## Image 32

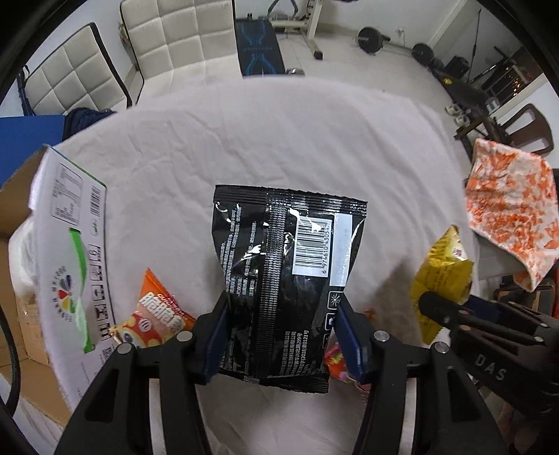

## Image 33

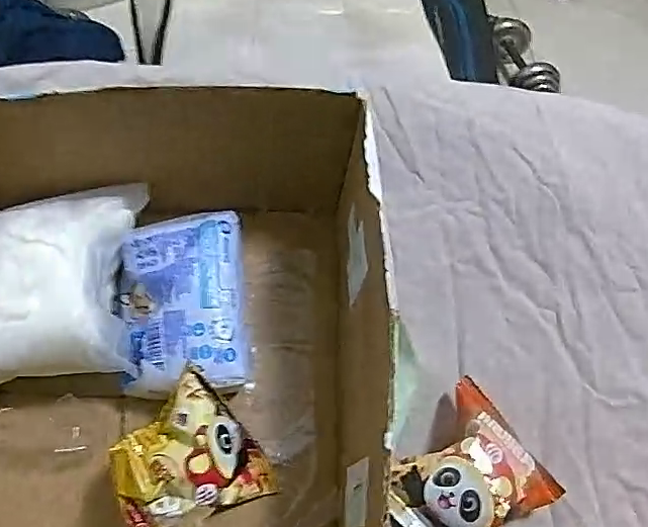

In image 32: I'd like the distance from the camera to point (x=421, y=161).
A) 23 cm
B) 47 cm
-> A
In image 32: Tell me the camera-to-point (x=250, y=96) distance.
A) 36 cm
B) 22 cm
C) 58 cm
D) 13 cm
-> B
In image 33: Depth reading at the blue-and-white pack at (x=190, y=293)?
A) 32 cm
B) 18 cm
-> A
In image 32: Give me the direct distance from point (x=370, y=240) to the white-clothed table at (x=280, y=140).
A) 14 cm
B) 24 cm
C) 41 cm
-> A
